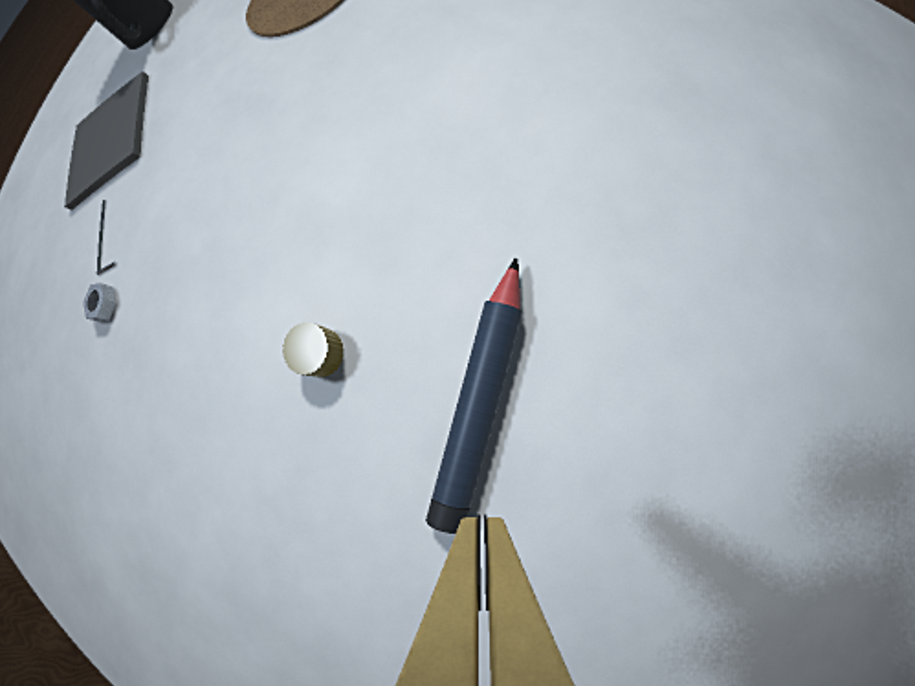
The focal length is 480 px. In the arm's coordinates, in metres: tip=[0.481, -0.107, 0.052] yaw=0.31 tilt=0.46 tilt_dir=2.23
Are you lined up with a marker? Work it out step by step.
Marker: at (477, 406)
Going straight down, the gripper lands at: (517, 474)
Gap right in the picture ≈ -0.016 m
Gap up in the picture ≈ 0.033 m
Picture right, in the arm's axes = (cos(yaw), sin(yaw)) = (cos(0.31), sin(0.31)) = (0.952, 0.305)
Picture up, in the arm's axes = (-sin(yaw), cos(yaw)) = (-0.305, 0.952)
Move = gap right * picture right + gap up * picture up = -0.016 * (0.952, 0.305) + 0.033 * (-0.305, 0.952) = (-0.025, 0.027) m
Goal = tip + move = (0.481, -0.107) + (-0.025, 0.027) = (0.456, -0.080) m
Distance to move = sqrt((-0.025)^2 + 0.027^2) = 0.037 m
Lined up (within 0.02 m)? 0.037 >= 0.02, so no
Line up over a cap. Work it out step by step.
Cap: at (312, 351)
Going straight down, the gripper lands at: (517, 474)
Gap right in the picture ≈ -0.097 m
Gap up in the picture ≈ 0.060 m
Picture right, in the arm's axes = (cos(yaw), sin(yaw)) = (cos(0.31), sin(0.31)) = (0.952, 0.305)
Picture up, in the arm's axes = (-sin(yaw), cos(yaw)) = (-0.305, 0.952)
Move = gap right * picture right + gap up * picture up = -0.097 * (0.952, 0.305) + 0.060 * (-0.305, 0.952) = (-0.111, 0.028) m
Goal = tip + move = (0.481, -0.107) + (-0.111, 0.028) = (0.370, -0.079) m
Distance to move = sqrt((-0.111)^2 + 0.028^2) = 0.114 m
Lined up already (within 0.02 m)? 0.114 >= 0.02, so no
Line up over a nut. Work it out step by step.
Nut: at (105, 301)
Going straight down, the gripper lands at: (517, 474)
Gap right in the picture ≈ -0.288 m
Gap up in the picture ≈ 0.098 m
Picture right, in the arm's axes = (cos(yaw), sin(yaw)) = (cos(0.31), sin(0.31)) = (0.952, 0.305)
Picture up, in the arm's axes = (-sin(yaw), cos(yaw)) = (-0.305, 0.952)
Move = gap right * picture right + gap up * picture up = -0.288 * (0.952, 0.305) + 0.098 * (-0.305, 0.952) = (-0.304, 0.005) m
Goal = tip + move = (0.481, -0.107) + (-0.304, 0.005) = (0.177, -0.102) m
Distance to move = sqrt((-0.304)^2 + 0.005^2) = 0.304 m
Lined up already (within 0.02 m)? 0.304 >= 0.02, so no
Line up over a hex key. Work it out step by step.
Hex key: at (101, 243)
Going straight down, the gripper lands at: (517, 474)
Gap right in the picture ≈ -0.322 m
Gap up in the picture ≈ 0.151 m
Picture right, in the arm's axes = (cos(yaw), sin(yaw)) = (cos(0.31), sin(0.31)) = (0.952, 0.305)
Picture up, in the arm's axes = (-sin(yaw), cos(yaw)) = (-0.305, 0.952)
Move = gap right * picture right + gap up * picture up = -0.322 * (0.952, 0.305) + 0.151 * (-0.305, 0.952) = (-0.353, 0.046) m
Goal = tip + move = (0.481, -0.107) + (-0.353, 0.046) = (0.128, -0.061) m
Distance to move = sqrt((-0.353)^2 + 0.046^2) = 0.356 m
Lined up already (within 0.02 m)? 0.356 >= 0.02, so no
